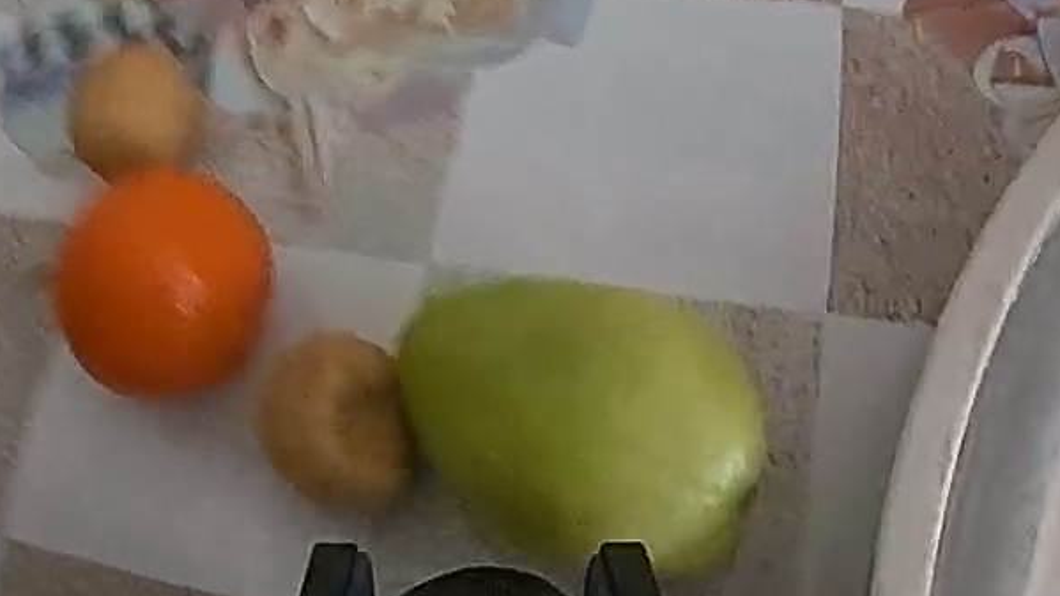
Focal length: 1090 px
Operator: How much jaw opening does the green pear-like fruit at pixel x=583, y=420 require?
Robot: About 4.8 cm.
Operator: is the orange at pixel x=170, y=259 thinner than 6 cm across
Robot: Yes.
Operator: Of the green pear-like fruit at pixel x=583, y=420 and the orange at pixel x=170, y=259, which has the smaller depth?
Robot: The green pear-like fruit.
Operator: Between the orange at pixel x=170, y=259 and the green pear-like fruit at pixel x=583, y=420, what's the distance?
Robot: About 6.6 cm.
